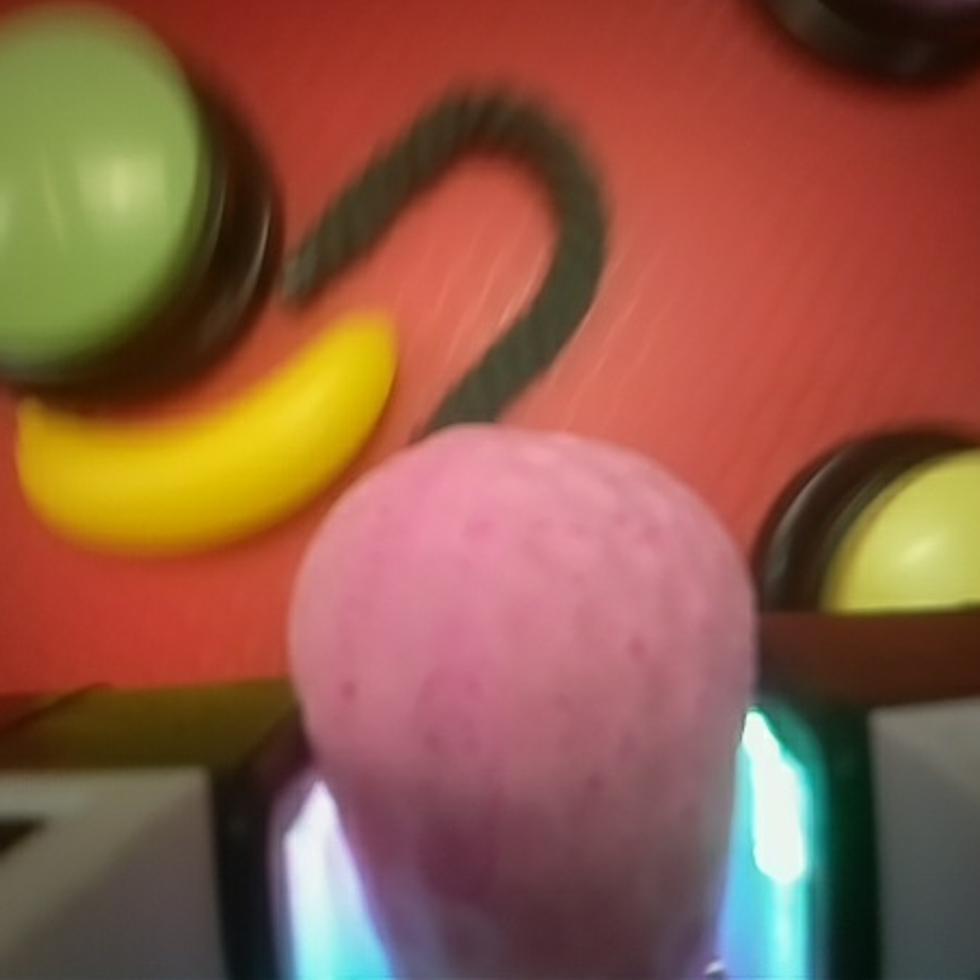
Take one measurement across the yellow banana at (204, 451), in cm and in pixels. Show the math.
Real span ~ 9.2 cm
Edge pixels: (26, 500), (387, 402)
Span in the image = sqrt((387 - 26)**2 + (500 - 402)**2) = 374 px
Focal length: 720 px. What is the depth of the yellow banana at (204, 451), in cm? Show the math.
Distance = focal length * real span / span in the image = 720 * 9.2 / 374 = 17.7 cm
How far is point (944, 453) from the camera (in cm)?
16.3
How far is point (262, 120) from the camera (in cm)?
18.7
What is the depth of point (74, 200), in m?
0.15
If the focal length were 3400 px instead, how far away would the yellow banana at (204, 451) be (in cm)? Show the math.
Distance = focal length * real span / span in the image = 3400 * 9.2 / 374 = 83.6 cm
